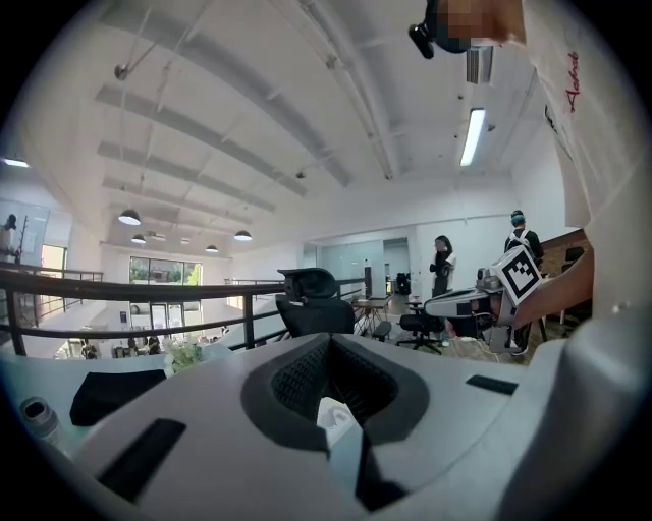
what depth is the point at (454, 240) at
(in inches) 108.8 in
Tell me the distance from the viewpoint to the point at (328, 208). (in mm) 4347 mm
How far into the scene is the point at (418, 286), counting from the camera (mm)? 4064 mm
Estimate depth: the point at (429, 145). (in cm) 235.9 cm
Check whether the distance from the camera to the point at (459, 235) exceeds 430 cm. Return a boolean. False
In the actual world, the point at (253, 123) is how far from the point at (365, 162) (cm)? 250.9 cm
